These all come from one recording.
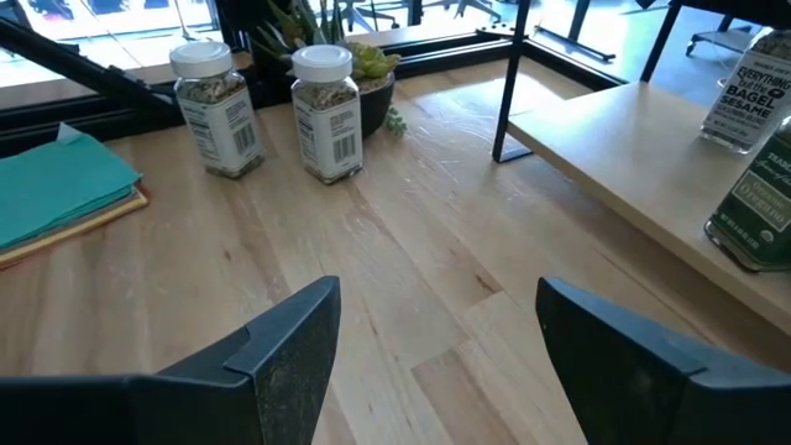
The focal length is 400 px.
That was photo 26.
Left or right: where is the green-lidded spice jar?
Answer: Right
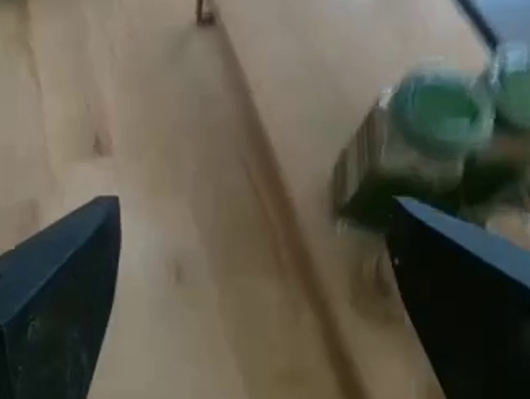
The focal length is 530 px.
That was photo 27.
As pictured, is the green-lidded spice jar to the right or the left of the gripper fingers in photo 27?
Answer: Right
